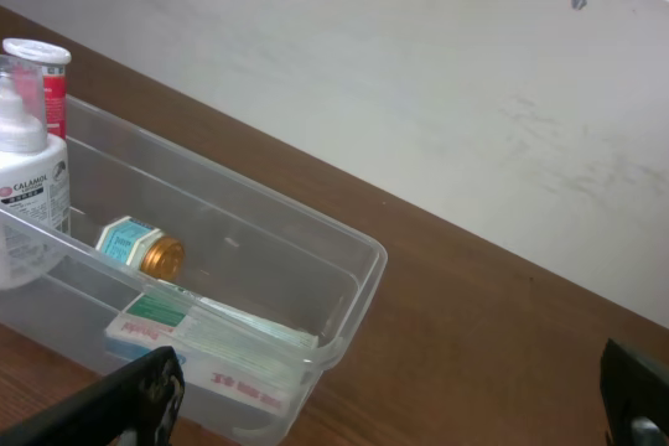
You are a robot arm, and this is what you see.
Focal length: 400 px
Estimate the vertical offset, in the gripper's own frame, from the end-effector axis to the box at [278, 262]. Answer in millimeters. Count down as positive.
89
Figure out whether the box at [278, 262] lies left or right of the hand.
left
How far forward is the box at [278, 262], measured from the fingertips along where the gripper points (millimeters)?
203
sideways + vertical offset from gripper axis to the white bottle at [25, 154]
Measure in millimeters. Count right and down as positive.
[-205, -11]
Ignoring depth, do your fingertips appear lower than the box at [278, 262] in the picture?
yes
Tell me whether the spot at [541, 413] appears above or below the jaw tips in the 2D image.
below
